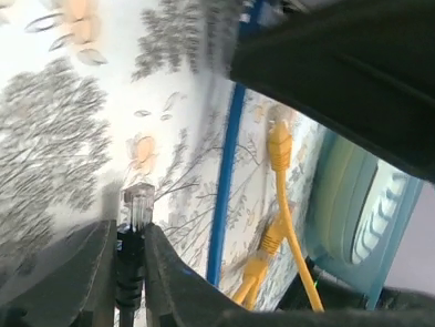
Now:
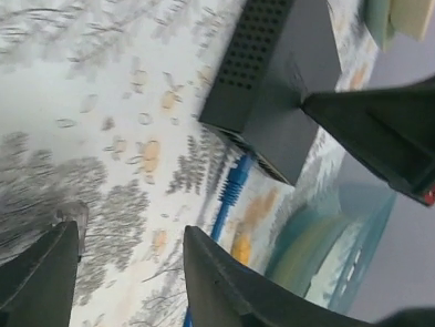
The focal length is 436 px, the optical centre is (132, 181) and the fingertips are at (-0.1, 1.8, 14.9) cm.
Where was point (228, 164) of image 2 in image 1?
[236, 18]
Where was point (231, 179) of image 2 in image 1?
[244, 38]
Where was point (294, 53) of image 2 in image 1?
out of view
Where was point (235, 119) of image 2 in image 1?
out of view
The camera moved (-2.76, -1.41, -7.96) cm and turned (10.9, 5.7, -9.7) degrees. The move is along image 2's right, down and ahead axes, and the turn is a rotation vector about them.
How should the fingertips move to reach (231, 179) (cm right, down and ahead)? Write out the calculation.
In image 1: (244, 38)
Lens distortion: small
Without the rotation = (244, 38) rotated by (-10.9, -5.7, 9.7) degrees = (210, 143)
Parallax in y = 143 − 179 = -36 px
Pixels from centre = 143 − 181 = -38 px
Depth = (focal length × move down − pixels from centre × move ahead) ÷ parallax = (436 × (-1.41) − (-38) × (-7.96)) ÷ (-36) = (-614.76 − 302.48) ÷ (-36) = -917.24 ÷ (-36) = 25.5 cm
Right of the camera = (x − centre x) × depth ÷ focal length = (231 − 132) × 25.5 ÷ 436 = 5.8 cm
Down from the camera = (y − centre y) × depth ÷ focal length = (179 − 181) × 25.5 ÷ 436 = -0.1 cm
From the fingertips = (right, down, depth) − fingertips = (5.8, -0.1, 25.5) − (-0.1, 1.8, 14.9) = (5.9, -1.9, 10.6) cm
Between the fingers? no
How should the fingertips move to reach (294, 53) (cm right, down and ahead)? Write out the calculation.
In image 1: out of view, so can't triangulate
Depth by eye ≈ 23.8 cm
Right of the camera = (x − centre x) × depth ÷ focal length = (294 − 132) × 23.8 ÷ 436 = 8.8 cm
Down from the camera = (y − centre y) × depth ÷ focal length = (53 − 181) × 23.8 ÷ 436 = -7.0 cm
From the fingertips = (right, down, depth) − fingertips = (8.8, -7.0, 23.8) − (-0.1, 1.8, 14.9) = (8.9, -8.8, 8.9) cm
Between the fingers? no
